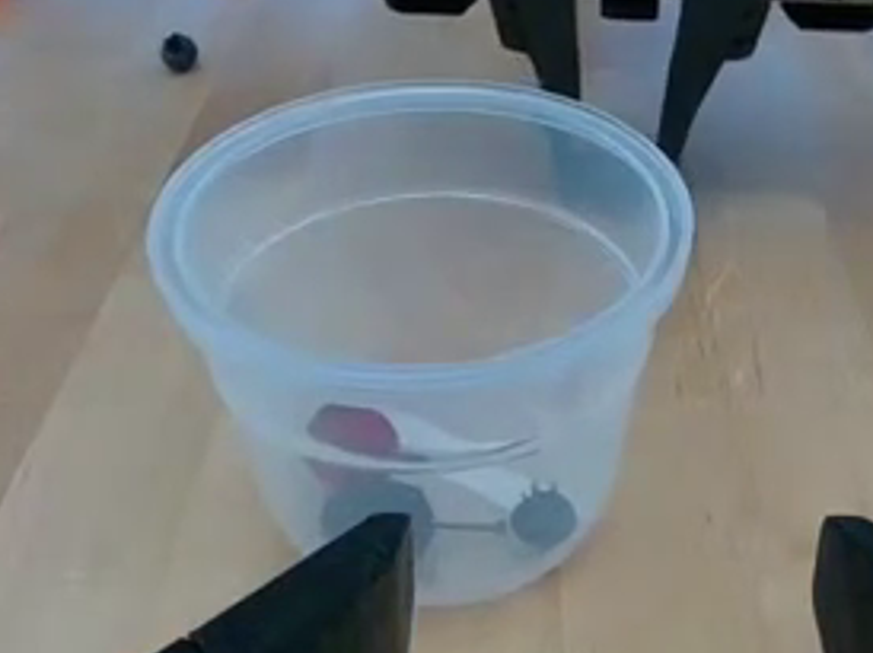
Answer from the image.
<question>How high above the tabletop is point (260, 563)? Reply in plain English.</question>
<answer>Point (260, 563) is 0.0 inches above the tabletop.</answer>
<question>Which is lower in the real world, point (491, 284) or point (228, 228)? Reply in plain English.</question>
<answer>Of point (491, 284) and point (228, 228), point (491, 284) is lower.</answer>
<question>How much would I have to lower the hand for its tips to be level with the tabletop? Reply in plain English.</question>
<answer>The tool tip's height over the tabletop is 4.3 inches.</answer>
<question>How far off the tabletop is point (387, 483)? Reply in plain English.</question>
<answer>Measured up from the tabletop, point (387, 483) is at 2.1 inches.</answer>
